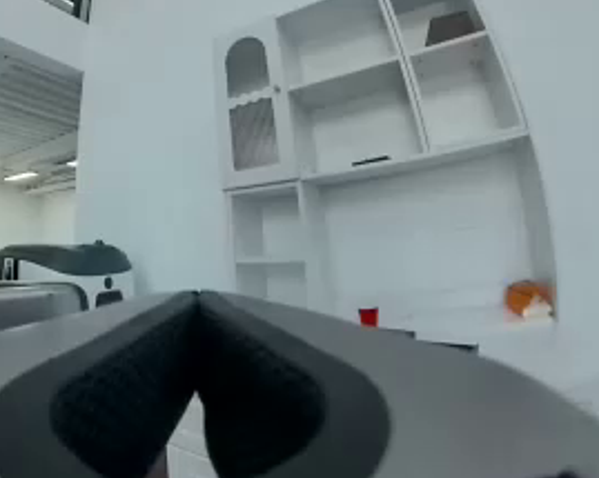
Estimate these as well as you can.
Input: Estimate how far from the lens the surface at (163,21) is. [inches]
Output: 60.5 in.
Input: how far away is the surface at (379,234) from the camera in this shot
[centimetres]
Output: 125.2 cm.
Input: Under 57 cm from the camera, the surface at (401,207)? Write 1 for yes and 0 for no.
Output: 0
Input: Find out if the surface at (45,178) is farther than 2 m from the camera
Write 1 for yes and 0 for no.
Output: 1
